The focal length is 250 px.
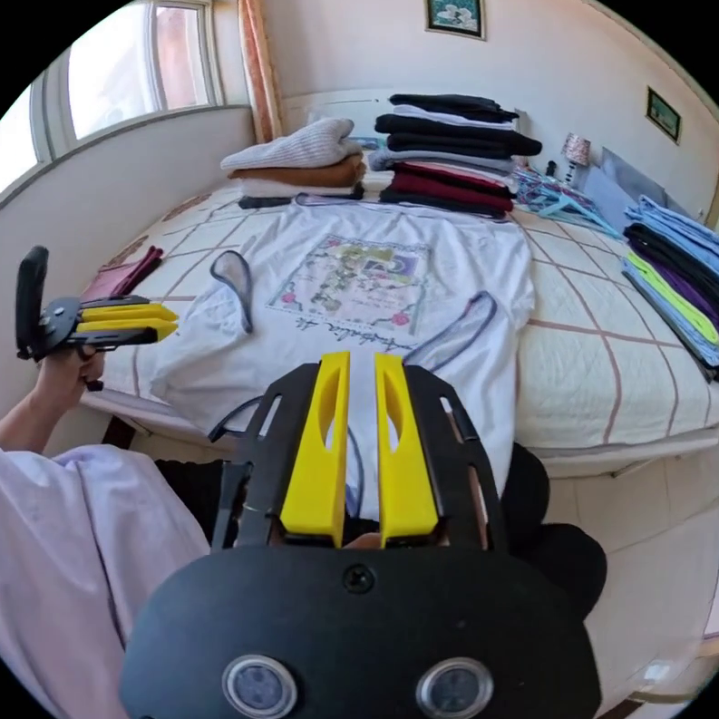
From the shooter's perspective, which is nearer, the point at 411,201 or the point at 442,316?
the point at 442,316

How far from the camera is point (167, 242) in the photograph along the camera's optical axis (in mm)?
638

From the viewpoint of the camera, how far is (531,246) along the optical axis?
48.9 cm

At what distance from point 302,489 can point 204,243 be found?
725 mm

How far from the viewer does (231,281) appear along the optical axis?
1.308 feet

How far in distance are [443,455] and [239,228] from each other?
28.80 inches

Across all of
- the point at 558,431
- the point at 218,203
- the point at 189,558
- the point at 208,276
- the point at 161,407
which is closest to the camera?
the point at 189,558

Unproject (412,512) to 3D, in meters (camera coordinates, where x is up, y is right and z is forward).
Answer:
(-0.040, 0.014, 0.058)

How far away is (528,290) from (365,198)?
53.7cm

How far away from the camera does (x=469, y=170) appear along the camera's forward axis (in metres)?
0.502

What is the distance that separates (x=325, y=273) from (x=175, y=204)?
121.6 centimetres

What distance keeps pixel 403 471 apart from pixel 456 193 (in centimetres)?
72.3

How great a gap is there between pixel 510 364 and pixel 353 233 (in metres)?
0.401

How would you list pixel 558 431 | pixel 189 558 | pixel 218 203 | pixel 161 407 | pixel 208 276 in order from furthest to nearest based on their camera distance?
pixel 218 203 → pixel 208 276 → pixel 161 407 → pixel 558 431 → pixel 189 558

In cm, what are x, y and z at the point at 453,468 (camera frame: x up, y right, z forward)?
(-3.2, 2.8, 6.8)

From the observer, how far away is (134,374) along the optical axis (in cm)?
33.8

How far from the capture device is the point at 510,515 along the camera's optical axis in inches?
8.27

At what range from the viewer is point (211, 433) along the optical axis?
35.2 cm

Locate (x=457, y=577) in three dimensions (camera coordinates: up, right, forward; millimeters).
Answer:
(-46, 21, 39)

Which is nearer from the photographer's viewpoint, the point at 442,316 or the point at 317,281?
the point at 442,316

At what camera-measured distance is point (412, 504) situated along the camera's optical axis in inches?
2.35

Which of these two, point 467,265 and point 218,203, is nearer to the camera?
point 467,265

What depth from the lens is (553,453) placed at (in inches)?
11.60
